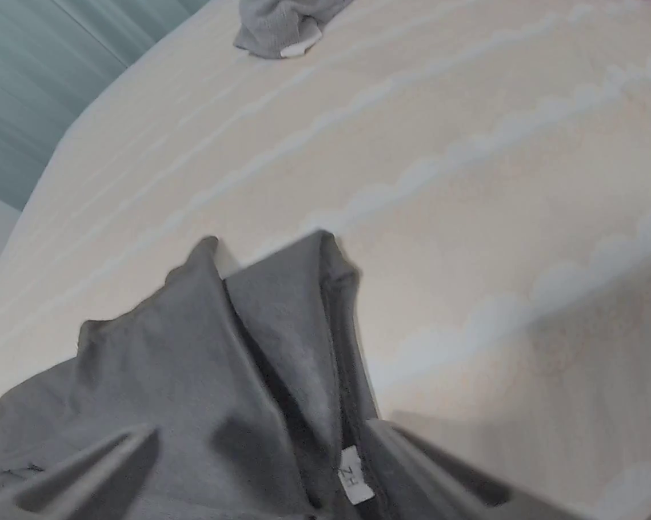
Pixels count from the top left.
Question: Distance of the point at (x=386, y=25) from the lens, in cm?
Answer: 23.1 centimeters

Question: Distance of the point at (x=523, y=348) from the lens, in cm?
Answer: 9.8 centimeters

Question: Distance of the point at (x=428, y=424) from the lens, in cm?
Answer: 9.8 centimeters

Question: Distance of the point at (x=504, y=193) from the lens, in cm?
Answer: 12.7 centimeters

Question: Distance of the point at (x=216, y=240) from the lens, in cm?
Answer: 17.7 centimeters

Question: Distance of the point at (x=39, y=63) from the lens, in cm?
Answer: 91.4 centimeters

